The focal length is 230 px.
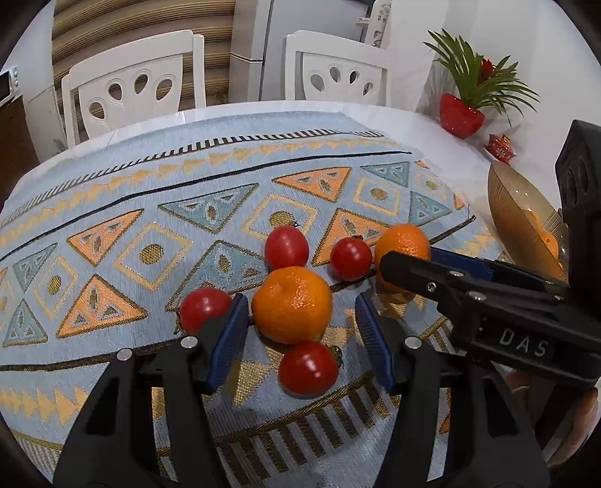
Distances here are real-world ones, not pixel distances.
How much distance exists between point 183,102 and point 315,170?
1541 mm

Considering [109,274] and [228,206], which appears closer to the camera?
[109,274]

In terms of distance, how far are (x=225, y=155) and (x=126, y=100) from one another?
406mm

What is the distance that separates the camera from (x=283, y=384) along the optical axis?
3.78 inches

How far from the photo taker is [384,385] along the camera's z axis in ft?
0.213

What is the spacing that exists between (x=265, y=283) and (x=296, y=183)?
114mm

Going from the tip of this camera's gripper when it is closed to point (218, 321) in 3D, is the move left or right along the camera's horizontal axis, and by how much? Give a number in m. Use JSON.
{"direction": "left", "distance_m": 0.034}

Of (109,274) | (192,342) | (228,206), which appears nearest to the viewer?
(192,342)

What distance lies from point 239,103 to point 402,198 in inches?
13.73

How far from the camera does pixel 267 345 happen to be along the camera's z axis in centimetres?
11.8

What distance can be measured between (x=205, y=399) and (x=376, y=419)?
0.093m

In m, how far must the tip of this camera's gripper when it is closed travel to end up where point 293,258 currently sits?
0.025

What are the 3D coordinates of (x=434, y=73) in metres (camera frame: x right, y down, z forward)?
(0.418, -0.524, 0.490)

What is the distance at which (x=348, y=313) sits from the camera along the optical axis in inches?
5.42

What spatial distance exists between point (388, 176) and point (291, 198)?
0.123 meters

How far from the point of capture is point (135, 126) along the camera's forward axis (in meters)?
0.290

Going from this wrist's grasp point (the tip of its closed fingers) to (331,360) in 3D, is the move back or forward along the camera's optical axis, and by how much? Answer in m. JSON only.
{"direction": "back", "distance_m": 0.031}

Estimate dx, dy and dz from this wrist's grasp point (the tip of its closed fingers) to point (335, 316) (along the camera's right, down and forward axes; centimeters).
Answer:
(2.2, 1.1, 0.5)

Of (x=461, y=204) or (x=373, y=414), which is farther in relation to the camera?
(x=461, y=204)

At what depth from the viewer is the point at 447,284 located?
0.088m

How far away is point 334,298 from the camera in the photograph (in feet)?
0.470

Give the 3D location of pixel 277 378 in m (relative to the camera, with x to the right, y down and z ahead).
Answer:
(-0.012, 0.073, 0.107)

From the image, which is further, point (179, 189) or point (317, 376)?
point (179, 189)

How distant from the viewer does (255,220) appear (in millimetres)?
171

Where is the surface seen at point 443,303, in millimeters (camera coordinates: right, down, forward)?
(64, 28, 87)

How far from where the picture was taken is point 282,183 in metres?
0.199

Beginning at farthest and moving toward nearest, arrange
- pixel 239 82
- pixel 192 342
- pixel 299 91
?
pixel 239 82, pixel 299 91, pixel 192 342
